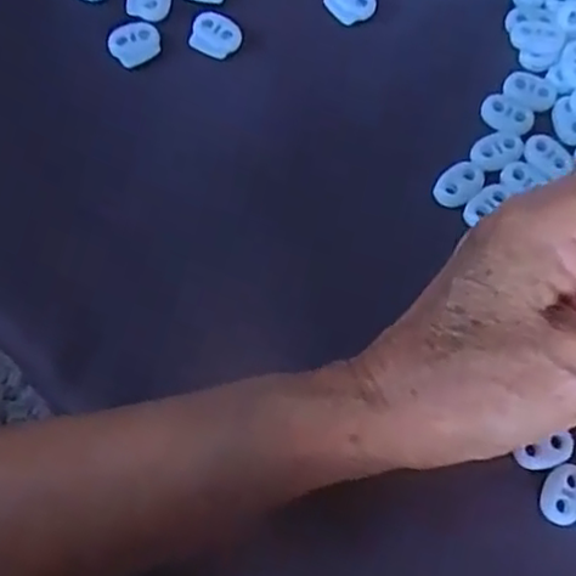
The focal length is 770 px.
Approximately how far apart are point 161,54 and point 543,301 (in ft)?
0.674

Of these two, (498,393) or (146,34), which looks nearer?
(498,393)

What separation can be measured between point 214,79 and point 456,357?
182 mm

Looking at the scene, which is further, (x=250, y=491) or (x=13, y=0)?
(x=13, y=0)

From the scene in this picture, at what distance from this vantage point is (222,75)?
340 millimetres

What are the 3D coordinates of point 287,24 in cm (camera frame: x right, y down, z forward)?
(0.0, -11.8, 34.9)

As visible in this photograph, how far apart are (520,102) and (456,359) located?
0.531 feet

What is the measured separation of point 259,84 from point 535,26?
0.124m

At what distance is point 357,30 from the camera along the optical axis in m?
0.350

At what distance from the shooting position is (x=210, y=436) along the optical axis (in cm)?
23.5

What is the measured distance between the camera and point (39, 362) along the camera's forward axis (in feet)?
0.970

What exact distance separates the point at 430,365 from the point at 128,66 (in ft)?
0.658

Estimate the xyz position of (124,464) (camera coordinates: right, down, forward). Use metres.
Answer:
(-0.051, 0.055, 0.235)

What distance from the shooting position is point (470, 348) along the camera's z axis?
0.728 feet

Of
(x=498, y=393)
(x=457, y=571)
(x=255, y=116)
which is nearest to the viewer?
(x=498, y=393)

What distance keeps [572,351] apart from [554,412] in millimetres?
18

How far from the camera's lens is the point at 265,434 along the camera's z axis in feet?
0.763

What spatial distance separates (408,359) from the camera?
0.230m

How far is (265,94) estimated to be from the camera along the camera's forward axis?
338 millimetres

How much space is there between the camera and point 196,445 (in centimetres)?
23.5

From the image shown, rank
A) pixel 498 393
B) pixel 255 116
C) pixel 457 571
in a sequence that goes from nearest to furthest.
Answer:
pixel 498 393
pixel 457 571
pixel 255 116

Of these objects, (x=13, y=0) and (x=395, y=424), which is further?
(x=13, y=0)

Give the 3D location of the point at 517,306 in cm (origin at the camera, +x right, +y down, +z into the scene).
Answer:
(6.6, 0.6, 22.5)
